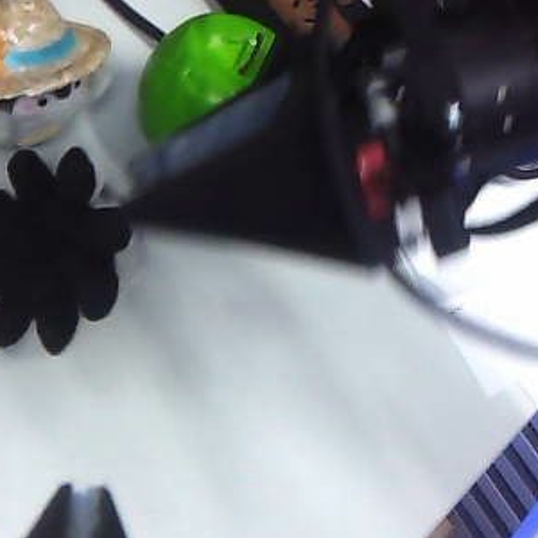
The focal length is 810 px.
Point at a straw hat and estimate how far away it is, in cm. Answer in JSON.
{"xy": [17, 51], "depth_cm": 34.9}
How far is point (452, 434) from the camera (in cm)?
42.2
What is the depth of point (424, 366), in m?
0.436
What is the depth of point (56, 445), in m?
0.327
